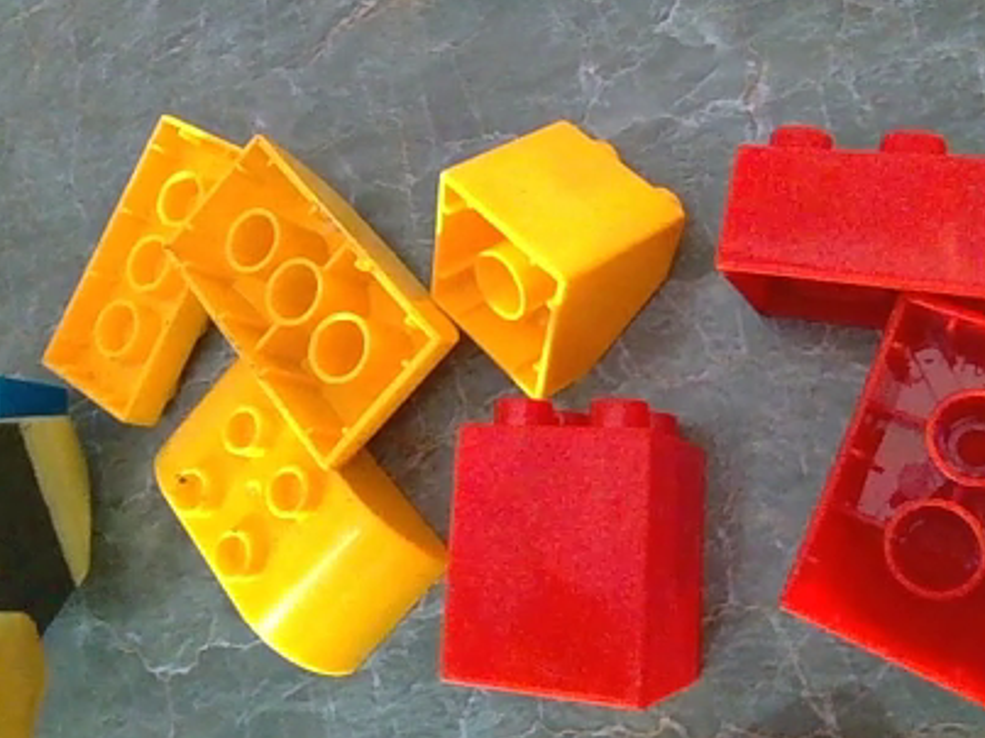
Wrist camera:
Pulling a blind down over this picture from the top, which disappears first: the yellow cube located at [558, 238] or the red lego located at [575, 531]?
the yellow cube
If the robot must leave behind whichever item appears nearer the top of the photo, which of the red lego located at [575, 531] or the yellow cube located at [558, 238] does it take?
the red lego
